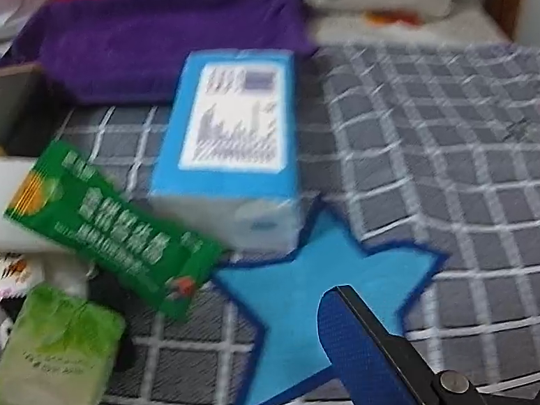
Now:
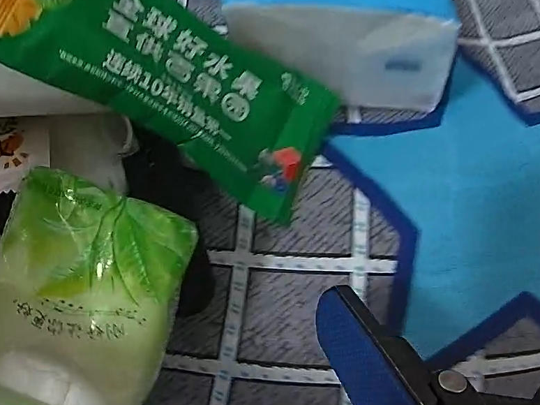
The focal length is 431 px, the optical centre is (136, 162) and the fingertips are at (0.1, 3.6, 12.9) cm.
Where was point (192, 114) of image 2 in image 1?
[125, 259]
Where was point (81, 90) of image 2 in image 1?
[65, 243]
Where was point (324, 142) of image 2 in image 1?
[211, 273]
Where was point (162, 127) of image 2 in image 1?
[108, 265]
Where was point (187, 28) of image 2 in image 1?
[126, 208]
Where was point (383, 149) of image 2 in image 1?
[250, 278]
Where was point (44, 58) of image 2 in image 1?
[46, 227]
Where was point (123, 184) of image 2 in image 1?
[87, 294]
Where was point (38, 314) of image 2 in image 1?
[36, 361]
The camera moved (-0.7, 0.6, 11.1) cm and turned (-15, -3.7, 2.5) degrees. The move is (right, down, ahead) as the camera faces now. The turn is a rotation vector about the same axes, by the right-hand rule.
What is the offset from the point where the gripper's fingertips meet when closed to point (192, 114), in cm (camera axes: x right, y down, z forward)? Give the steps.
Match in image 1: (125, 259)
Lens distortion: small
With the camera's turn undone = (125, 259) rotated by (15, 3.7, -2.5) degrees = (155, 144)
Shift in x = 155 − 192 = -37 px
Pixels from centre = 155 − 136 = 19 px
Depth = (focal length × move right − pixels from centre × move ahead) ÷ shift = (431 × (-0.7) − 19 × 11.1) ÷ (-37) = (-301.7 − 210.9) ÷ (-37) = -512.6 ÷ (-37) = 13.9 cm
Right of the camera = (x − centre x) × depth ÷ focal length = (192 − 136) × 13.9 ÷ 431 = 1.8 cm
Down from the camera = (y − centre y) × depth ÷ focal length = (114 − 162) × 13.9 ÷ 431 = -1.5 cm
Offset = (right, down, depth) − fingertips = (1.8, -1.5, 13.9) − (0.1, 3.6, 12.9) = (1.7, -5.1, 1.0) cm
Would the fingertips close on that exact spot? no
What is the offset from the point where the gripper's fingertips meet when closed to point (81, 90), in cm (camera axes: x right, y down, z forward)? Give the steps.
Match in image 1: (65, 243)
Lens distortion: too large to triangulate
Depth ≈ 12.1 cm
Right of the camera = (x − centre x) × depth ÷ focal length = (81 − 136) × 12.1 ÷ 431 = -1.5 cm
Down from the camera = (y − centre y) × depth ÷ focal length = (90 − 162) × 12.1 ÷ 431 = -2.0 cm
Offset = (right, down, depth) − fingertips = (-1.5, -2.0, 12.1) − (0.1, 3.6, 12.9) = (-1.6, -5.6, -0.8) cm
Would the fingertips close on that exact spot? no
